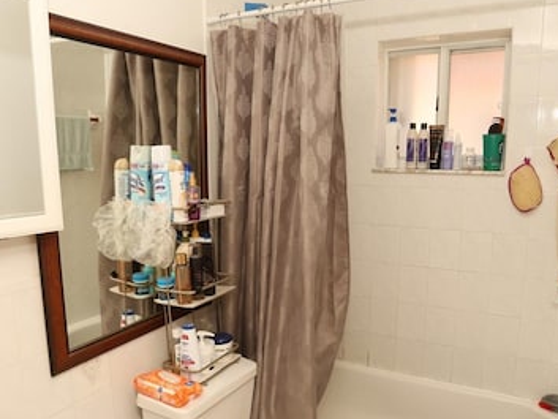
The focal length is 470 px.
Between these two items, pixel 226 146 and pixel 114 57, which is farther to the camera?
pixel 226 146

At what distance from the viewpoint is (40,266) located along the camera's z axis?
4.37ft

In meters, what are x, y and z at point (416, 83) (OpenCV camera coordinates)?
(0.74, -0.67, 2.53)

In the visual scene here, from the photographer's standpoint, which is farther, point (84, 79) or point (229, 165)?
point (229, 165)

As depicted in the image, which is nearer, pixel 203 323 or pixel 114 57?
pixel 114 57

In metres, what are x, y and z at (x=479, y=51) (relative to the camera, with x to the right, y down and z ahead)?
(0.99, -0.78, 2.34)

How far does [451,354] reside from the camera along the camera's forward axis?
7.65 ft

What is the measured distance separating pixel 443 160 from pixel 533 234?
54 cm

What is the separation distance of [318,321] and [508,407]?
3.64 ft

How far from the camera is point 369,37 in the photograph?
7.86 ft

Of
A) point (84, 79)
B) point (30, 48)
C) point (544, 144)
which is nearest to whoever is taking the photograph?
point (30, 48)

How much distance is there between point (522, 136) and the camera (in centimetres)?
210

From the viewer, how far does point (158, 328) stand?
176 cm

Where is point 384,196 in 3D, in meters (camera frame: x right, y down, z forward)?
(0.55, -0.06, 2.42)

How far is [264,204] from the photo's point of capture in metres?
1.82

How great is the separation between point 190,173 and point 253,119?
365 mm

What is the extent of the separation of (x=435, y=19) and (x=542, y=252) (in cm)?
119

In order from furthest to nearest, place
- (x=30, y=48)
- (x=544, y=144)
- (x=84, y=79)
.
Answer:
(x=544, y=144) → (x=84, y=79) → (x=30, y=48)

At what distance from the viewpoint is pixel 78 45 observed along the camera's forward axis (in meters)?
1.44

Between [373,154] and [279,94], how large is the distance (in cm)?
81

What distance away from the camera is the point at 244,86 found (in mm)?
1908

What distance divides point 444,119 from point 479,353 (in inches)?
47.1

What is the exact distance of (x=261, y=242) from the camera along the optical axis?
73.7 inches
